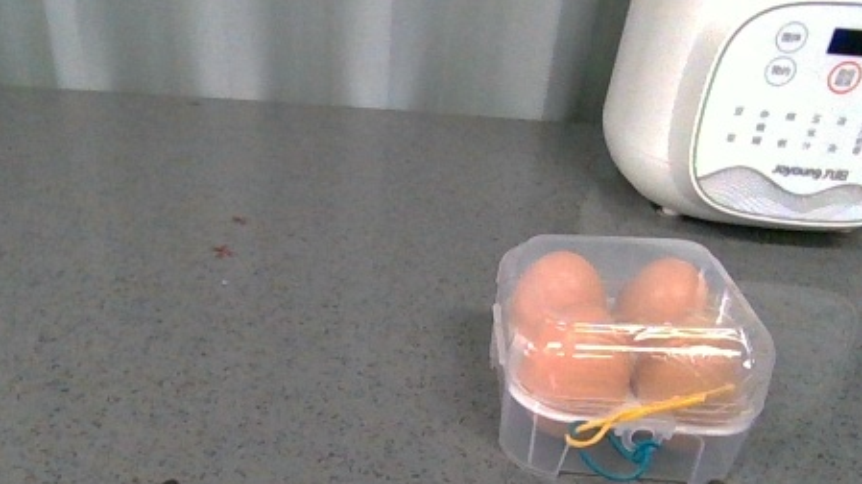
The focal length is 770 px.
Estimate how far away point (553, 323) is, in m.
0.286
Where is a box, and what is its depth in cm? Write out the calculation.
Pixel: (630, 354)
Edges: (492, 346), (771, 372)
Span in pixels = sqrt((771 - 492)**2 + (372 - 346)**2) = 280 px
Actual span ~ 10.3 cm
Distance = focal length * actual span / span in pixels = 770 * 10.3 / 280 = 28.3 cm
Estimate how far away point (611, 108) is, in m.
0.575
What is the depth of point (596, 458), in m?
0.293
